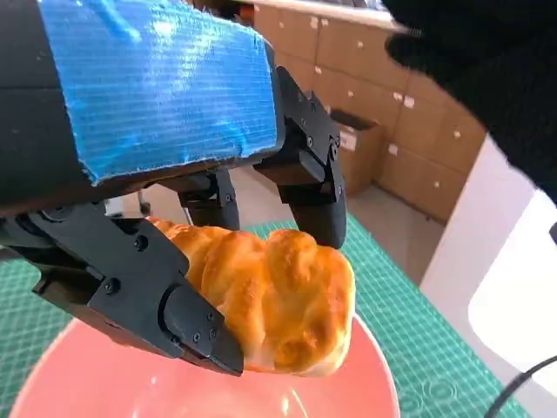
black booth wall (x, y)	not in the image
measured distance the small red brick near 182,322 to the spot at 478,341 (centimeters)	not found
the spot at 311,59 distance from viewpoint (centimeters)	208.9
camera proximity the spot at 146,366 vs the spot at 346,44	spot at 146,366
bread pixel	278,306
